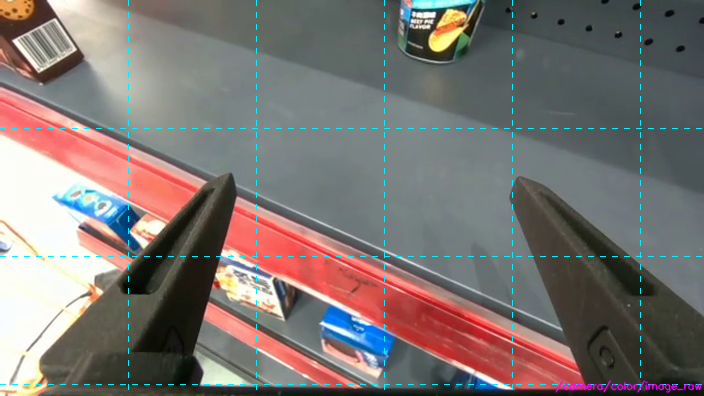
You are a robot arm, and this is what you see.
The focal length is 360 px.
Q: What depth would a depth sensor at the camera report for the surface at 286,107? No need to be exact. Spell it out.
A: Thirty-one centimetres
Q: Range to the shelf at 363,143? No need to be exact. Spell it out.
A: Twenty-eight centimetres
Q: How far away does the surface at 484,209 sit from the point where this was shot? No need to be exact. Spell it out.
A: Twenty-five centimetres
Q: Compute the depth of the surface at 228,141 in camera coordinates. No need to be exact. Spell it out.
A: Twenty-eight centimetres
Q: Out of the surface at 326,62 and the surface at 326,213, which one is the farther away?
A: The surface at 326,62
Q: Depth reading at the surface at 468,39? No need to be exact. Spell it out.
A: Thirty-five centimetres
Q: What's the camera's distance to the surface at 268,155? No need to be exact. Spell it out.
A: Twenty-seven centimetres
